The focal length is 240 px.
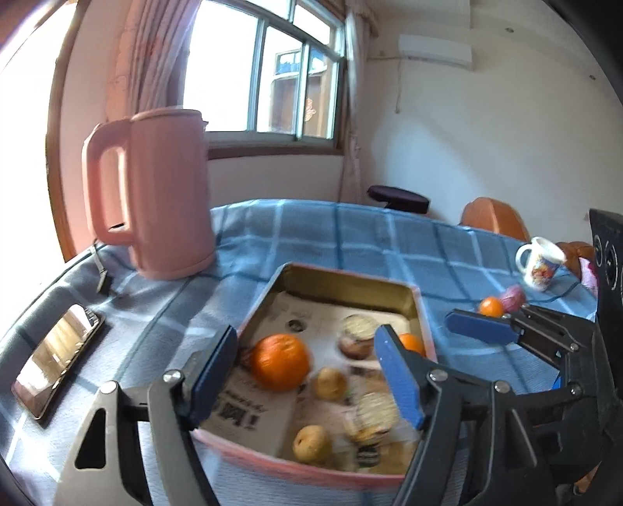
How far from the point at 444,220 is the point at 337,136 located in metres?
1.416

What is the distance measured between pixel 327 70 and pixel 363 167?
1162 mm

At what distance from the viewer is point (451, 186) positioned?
2.021 m

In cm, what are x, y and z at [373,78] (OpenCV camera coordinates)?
(75.9, -206.6, 192.1)

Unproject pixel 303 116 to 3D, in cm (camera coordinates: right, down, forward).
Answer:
(-1.0, -117.2, 159.3)

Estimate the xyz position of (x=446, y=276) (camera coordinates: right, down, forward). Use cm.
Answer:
(23.7, 1.7, 34.8)

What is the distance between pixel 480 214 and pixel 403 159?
1.192 metres

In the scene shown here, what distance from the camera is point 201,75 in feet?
2.750

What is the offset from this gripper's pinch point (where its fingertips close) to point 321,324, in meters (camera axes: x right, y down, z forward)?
(0.018, 0.026, 0.113)

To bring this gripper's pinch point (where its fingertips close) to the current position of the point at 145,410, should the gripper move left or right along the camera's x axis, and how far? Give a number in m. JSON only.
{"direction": "left", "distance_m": 0.055}

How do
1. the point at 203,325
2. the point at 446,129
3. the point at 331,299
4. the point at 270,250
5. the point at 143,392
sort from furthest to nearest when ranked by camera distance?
the point at 446,129, the point at 270,250, the point at 331,299, the point at 203,325, the point at 143,392

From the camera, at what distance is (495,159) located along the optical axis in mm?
1621

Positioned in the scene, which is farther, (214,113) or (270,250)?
(214,113)

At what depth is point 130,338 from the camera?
185mm

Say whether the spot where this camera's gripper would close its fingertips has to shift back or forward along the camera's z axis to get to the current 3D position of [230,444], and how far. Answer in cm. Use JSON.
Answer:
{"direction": "back", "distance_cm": 3.8}

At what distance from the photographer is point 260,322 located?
218 mm

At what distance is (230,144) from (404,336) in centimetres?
130.1

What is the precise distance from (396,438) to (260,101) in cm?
162.7

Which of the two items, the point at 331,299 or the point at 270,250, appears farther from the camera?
the point at 270,250

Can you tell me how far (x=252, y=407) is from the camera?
15.1 cm

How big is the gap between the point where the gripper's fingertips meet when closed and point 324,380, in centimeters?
5.8

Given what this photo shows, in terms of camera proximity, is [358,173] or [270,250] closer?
[270,250]

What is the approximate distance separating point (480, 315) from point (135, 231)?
0.375 meters

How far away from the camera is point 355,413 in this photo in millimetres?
131

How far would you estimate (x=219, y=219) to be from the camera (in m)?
0.419

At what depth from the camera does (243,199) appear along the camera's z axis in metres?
1.345

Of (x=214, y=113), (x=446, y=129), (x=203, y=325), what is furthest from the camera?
(x=446, y=129)
